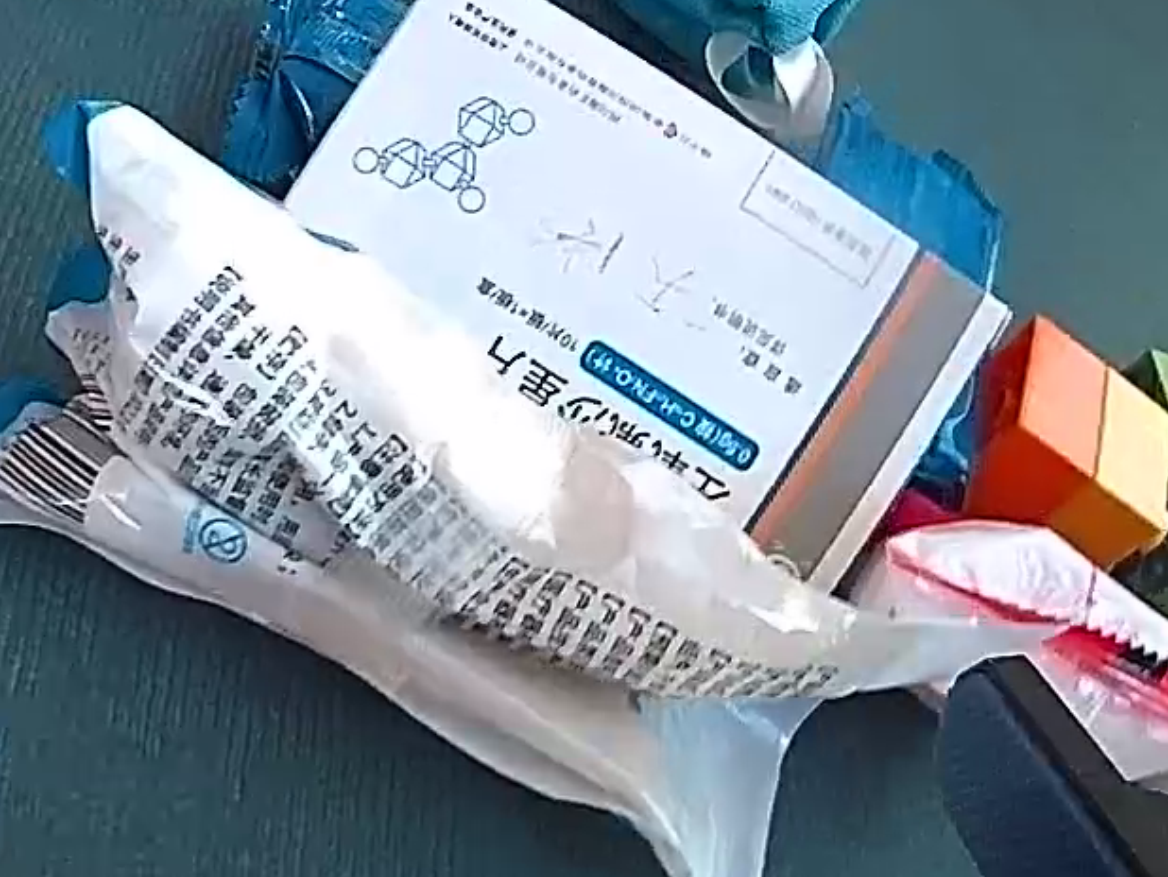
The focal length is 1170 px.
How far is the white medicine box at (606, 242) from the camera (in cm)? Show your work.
Real span ≈ 10.0 cm
Edges: (359, 85), (925, 445)
Span in the image = sqrt((925 - 359)^2 + (445 - 85)^2) = 671 px
Depth = focal length * real span / span in the image = 1170 * 10.0 / 671 = 17.4 cm
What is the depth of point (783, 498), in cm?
16.6
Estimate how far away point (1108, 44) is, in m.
0.369
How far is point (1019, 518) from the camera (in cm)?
19.5
